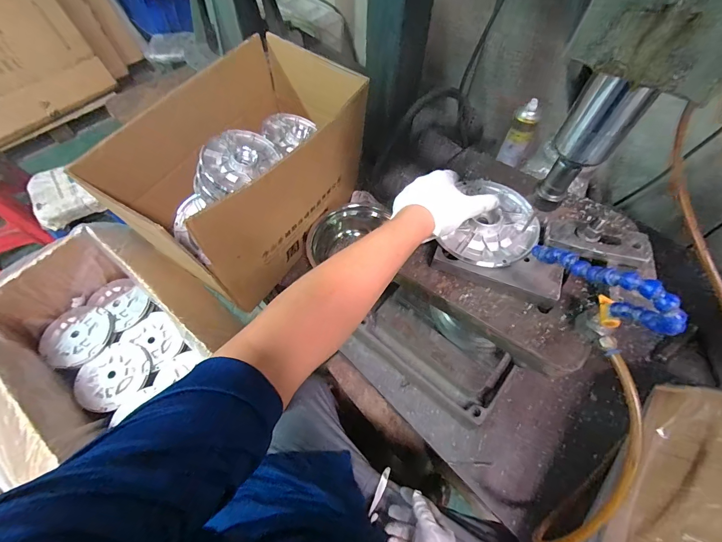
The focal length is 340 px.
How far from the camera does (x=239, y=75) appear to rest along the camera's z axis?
0.70 meters

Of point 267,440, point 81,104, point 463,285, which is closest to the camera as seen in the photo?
point 267,440

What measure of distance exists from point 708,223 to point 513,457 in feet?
2.77

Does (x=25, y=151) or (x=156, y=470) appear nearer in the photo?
(x=156, y=470)

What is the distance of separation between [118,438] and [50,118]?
7.463ft

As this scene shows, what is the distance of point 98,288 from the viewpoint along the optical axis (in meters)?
0.80

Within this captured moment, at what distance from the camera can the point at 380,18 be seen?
0.69 meters

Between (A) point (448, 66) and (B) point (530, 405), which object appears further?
(A) point (448, 66)

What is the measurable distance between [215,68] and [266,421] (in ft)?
2.17

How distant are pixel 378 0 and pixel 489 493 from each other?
3.057 ft

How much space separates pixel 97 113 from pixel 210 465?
8.114 ft

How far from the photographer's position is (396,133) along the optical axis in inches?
33.00

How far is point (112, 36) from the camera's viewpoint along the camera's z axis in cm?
190.8

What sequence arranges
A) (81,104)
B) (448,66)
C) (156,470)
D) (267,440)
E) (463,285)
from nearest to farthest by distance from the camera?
(156,470) → (267,440) → (463,285) → (448,66) → (81,104)

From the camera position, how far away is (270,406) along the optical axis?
294 millimetres

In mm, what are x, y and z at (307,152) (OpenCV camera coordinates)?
(-94, -206, 597)

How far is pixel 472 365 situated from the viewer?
62.6cm

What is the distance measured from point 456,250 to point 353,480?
427 millimetres

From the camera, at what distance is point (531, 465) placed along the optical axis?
60.6 centimetres

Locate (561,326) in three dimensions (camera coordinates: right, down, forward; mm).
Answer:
(237, 66, 407)

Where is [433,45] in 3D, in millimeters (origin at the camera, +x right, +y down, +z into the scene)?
(232, -718, 1094)

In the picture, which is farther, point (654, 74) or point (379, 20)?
point (379, 20)

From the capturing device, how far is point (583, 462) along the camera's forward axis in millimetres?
608
